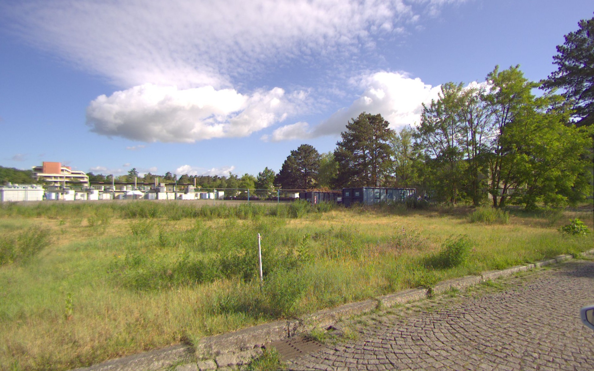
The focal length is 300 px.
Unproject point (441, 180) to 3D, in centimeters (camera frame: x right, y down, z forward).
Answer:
(1094, -57, 2352)

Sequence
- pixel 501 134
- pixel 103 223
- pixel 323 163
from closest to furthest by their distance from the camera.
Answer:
pixel 103 223
pixel 501 134
pixel 323 163

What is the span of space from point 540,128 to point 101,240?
1005 inches

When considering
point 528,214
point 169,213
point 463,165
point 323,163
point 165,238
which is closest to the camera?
point 165,238

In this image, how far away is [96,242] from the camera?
7.95 metres

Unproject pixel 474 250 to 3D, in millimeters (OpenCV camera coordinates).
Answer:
(3889, 1342, 6747)

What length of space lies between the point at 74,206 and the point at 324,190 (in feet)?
66.8

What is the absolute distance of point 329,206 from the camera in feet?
66.7

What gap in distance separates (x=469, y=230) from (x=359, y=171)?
4909cm

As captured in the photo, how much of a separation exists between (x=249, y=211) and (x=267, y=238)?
7902 millimetres

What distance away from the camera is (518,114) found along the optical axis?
1976 centimetres

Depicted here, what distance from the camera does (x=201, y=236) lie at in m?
8.23

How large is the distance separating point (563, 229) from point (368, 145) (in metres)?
53.9

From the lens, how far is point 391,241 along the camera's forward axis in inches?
281

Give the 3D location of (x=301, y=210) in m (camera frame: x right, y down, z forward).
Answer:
(0.14, 1.24, 17.52)

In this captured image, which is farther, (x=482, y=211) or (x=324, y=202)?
(x=324, y=202)

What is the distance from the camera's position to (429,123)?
23.5m

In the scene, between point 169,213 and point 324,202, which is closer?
point 169,213

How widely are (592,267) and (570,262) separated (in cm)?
60

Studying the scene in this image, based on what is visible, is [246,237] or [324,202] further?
[324,202]

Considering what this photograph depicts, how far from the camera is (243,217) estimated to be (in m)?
16.2

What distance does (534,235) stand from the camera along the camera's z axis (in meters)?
8.75

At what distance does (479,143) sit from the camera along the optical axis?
73.3 ft
